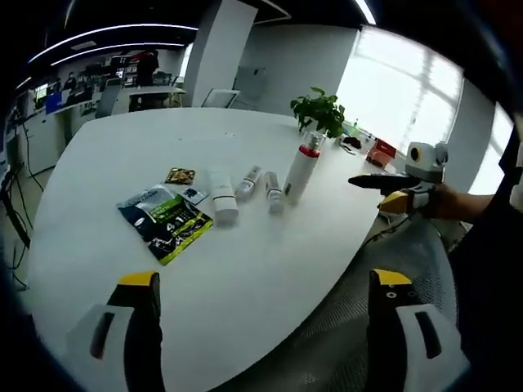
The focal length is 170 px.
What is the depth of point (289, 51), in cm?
229.3
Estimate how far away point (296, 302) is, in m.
0.21
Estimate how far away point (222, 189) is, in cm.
32.4
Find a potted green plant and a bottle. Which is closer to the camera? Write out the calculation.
Potted green plant: pixel (322, 109), depth ≈ 90.6 cm
Bottle: pixel (307, 154), depth ≈ 33.2 cm
Depths: 33.2 < 90.6
Closer: bottle
